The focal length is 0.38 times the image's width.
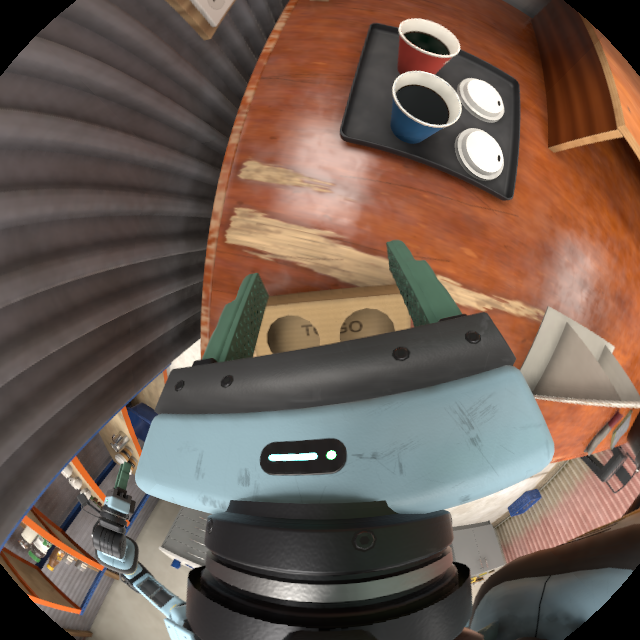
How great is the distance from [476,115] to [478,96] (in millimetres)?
35

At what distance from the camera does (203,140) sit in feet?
1.07

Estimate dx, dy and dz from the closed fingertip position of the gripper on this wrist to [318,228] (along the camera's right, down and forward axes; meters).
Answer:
(-0.004, -0.094, 0.168)

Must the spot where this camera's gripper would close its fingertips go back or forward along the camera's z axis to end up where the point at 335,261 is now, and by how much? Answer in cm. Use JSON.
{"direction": "forward", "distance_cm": 18.1}

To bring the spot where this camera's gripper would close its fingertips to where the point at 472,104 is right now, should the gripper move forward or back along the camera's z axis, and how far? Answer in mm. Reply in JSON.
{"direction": "forward", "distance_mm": 57}

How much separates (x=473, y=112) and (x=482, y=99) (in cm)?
3.1

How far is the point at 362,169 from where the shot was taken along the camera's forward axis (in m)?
0.28

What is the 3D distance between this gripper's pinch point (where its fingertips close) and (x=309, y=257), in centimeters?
19.2

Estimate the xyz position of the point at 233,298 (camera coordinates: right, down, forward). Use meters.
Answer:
(-0.136, -0.034, 0.364)

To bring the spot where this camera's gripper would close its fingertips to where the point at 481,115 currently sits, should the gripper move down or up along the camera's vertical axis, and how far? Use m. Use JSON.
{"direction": "up", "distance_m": 0.278}

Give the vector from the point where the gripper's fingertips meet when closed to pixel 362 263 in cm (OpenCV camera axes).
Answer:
(5.7, -4.7, 17.9)

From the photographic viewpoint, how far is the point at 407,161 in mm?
271

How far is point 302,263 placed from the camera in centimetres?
33.6

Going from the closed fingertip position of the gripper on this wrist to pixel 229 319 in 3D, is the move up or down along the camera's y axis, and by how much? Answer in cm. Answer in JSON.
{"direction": "down", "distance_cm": 3.1}

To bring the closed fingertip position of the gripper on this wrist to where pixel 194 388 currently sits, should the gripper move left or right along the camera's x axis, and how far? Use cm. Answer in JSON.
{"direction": "left", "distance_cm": 4.3}

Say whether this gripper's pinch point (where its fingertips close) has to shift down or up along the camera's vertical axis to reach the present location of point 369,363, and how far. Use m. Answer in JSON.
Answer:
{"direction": "down", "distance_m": 0.043}

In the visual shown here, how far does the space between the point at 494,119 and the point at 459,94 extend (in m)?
0.07

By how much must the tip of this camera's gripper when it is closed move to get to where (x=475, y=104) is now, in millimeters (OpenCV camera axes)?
(229, -288, 53)

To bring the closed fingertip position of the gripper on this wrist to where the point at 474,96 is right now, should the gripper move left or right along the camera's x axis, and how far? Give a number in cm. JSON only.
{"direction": "right", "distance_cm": 22.8}

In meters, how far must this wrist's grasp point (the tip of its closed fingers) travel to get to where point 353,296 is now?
0.15
